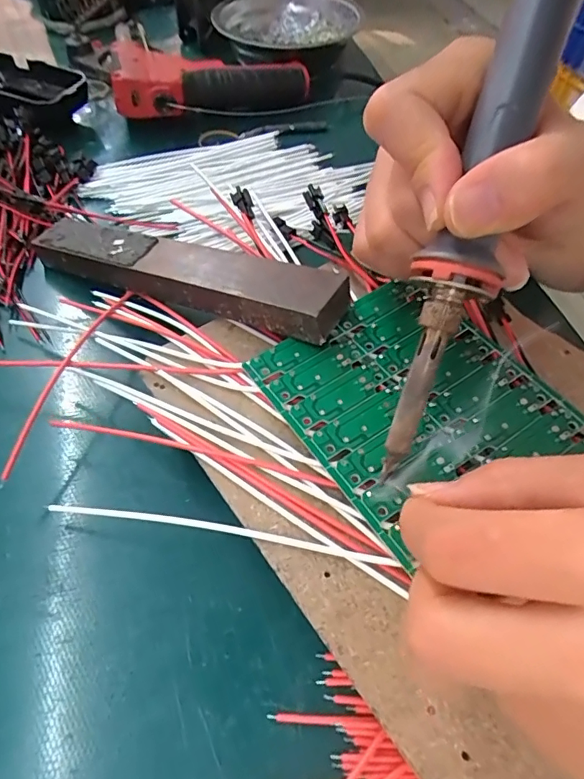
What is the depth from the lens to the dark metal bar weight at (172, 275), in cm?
24.7
